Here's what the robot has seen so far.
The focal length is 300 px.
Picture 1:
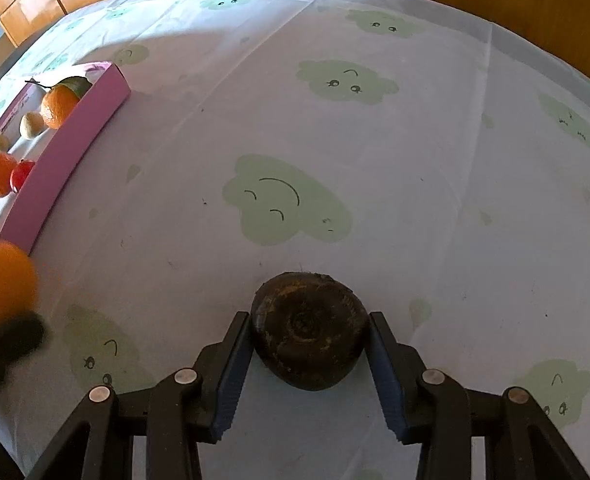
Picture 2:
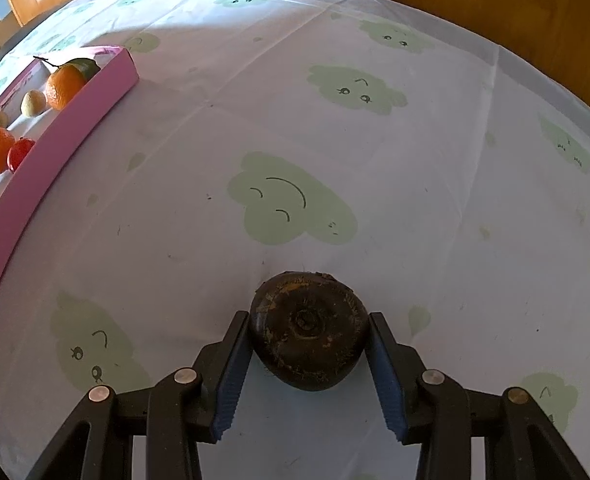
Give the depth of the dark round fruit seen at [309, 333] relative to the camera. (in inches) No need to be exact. 4 inches
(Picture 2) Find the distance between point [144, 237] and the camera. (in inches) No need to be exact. 5 inches
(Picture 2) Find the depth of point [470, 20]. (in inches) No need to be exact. 9 inches
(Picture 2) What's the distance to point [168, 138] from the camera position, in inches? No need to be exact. 6 inches
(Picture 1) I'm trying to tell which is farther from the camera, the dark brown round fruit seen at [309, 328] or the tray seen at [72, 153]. the tray
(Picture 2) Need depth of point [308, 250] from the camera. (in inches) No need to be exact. 5 inches
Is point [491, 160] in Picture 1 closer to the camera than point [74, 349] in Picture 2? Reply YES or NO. NO
